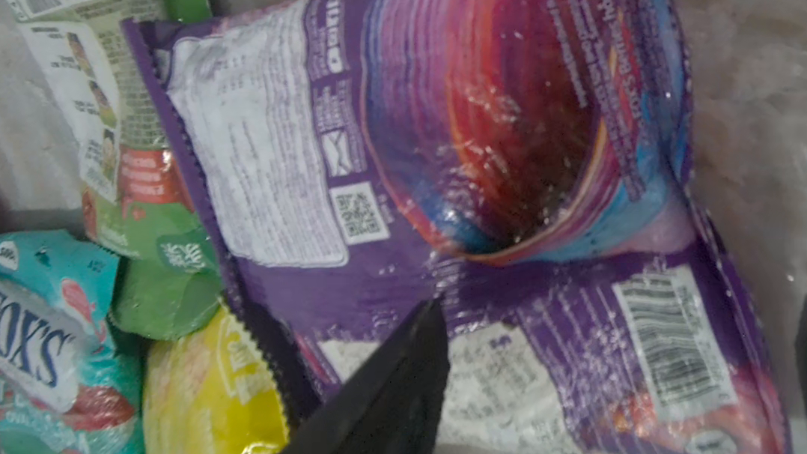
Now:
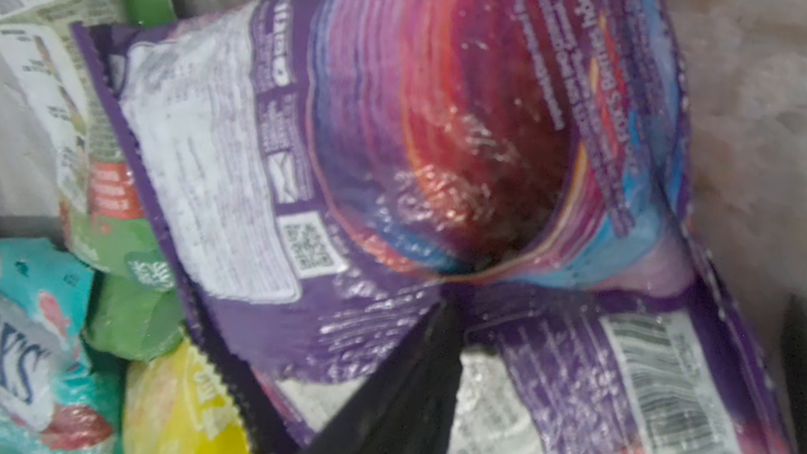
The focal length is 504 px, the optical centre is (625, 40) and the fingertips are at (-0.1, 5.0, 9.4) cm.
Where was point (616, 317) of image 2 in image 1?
[626, 279]
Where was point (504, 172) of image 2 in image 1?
[534, 145]
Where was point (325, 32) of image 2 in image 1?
[377, 25]
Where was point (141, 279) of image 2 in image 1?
[171, 262]
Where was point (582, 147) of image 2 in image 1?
[602, 122]
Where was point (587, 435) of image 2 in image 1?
[599, 385]
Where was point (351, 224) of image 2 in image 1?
[398, 194]
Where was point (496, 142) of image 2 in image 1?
[528, 119]
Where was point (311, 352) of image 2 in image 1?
[356, 312]
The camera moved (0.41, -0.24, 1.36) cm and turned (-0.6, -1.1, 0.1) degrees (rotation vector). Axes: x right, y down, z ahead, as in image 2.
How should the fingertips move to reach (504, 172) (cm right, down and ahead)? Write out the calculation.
Match in image 1: (534, 145)
Lens distortion: small
With the camera's turn undone = (534, 145) rotated by (0.6, 1.1, -0.1) degrees = (544, 139)
Shift in x = 544 − 504 = 40 px
Pixels from centre = 544 − 625 = -81 px
Depth = (focal length × move right − pixels from centre × move ahead) ÷ shift = (504 × 0.41 − (-81) × 1.36) ÷ 40 = (206.64 − (-110.16)) ÷ 40 = 316.8 ÷ 40 = 7.9 cm
Right of the camera ≈ -1.9 cm
Down from the camera ≈ 1.9 cm
From the fingertips = (right, down, depth) − fingertips = (-1.9, 1.9, 7.9) − (-0.1, 5.0, 9.4) = (-1.8, -3.1, -1.5) cm
Between the fingers? no
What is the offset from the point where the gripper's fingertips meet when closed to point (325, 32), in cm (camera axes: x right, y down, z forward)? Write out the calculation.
Match in image 1: (377, 25)
Lens distortion: small
With the camera's turn undone = (377, 25) rotated by (0.6, 1.1, -0.1) degrees = (389, 20)
Shift in x = 389 − 325 = 64 px
Pixels from centre = 389 − 625 = -236 px
Depth = (focal length × move right − pixels from centre × move ahead) ÷ shift = (504 × 0.41 − (-236) × 1.36) ÷ 64 = (206.64 − (-320.96)) ÷ 64 = 527.6 ÷ 64 = 8.2 cm
Right of the camera = (x − centre x) × depth ÷ focal length = (325 − 625) × 8.2 ÷ 504 = -4.9 cm
Down from the camera = (y − centre y) × depth ÷ focal length = (32 − 40) × 8.2 ÷ 504 = -0.1 cm
From the fingertips = (right, down, depth) − fingertips = (-4.9, -0.1, 8.2) − (-0.1, 5.0, 9.4) = (-4.8, -5.1, -1.2) cm
Between the fingers? no
